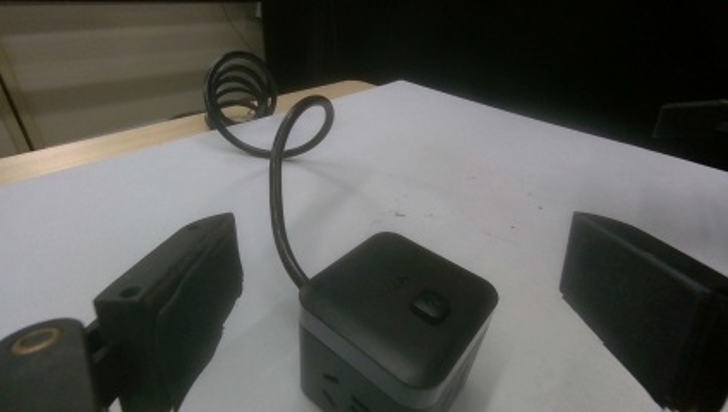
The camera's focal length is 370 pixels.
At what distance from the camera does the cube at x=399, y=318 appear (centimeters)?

About 12.8 centimeters

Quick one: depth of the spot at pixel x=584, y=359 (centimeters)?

About 19.0 centimeters

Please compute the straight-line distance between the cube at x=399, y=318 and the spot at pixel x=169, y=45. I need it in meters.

About 1.558 meters

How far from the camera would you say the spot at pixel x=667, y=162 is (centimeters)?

About 41.7 centimeters

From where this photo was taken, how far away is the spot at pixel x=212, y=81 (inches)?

About 13.7 inches

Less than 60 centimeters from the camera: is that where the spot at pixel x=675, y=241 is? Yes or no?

Yes

